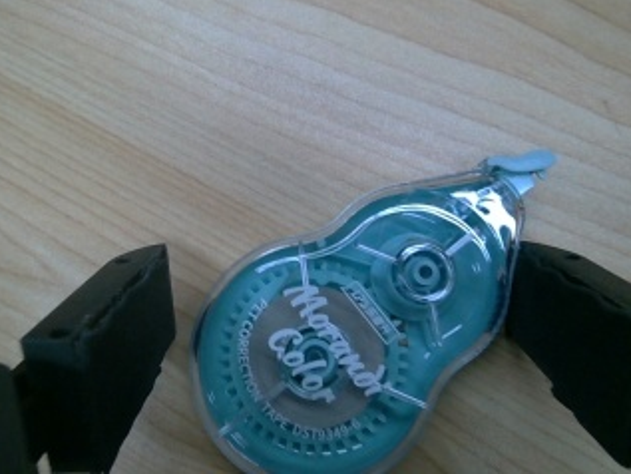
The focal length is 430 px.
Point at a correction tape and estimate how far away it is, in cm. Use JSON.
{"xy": [355, 309], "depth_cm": 8.7}
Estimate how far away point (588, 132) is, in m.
0.110
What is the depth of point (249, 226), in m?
0.105
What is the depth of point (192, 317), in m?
0.101
